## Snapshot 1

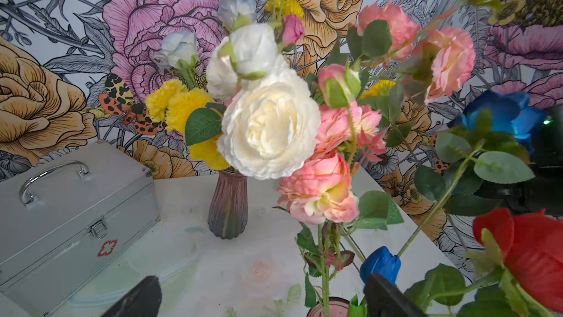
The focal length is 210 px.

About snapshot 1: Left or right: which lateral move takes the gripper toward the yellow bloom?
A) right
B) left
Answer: B
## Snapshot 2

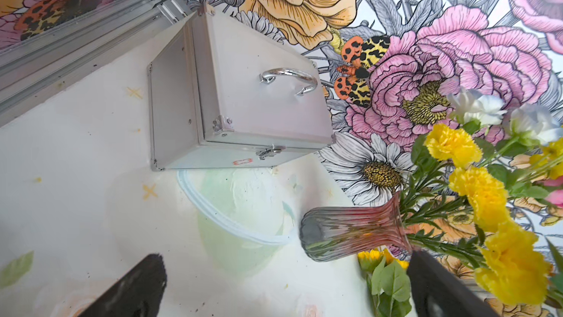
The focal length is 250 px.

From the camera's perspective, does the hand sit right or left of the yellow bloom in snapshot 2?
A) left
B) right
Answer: A
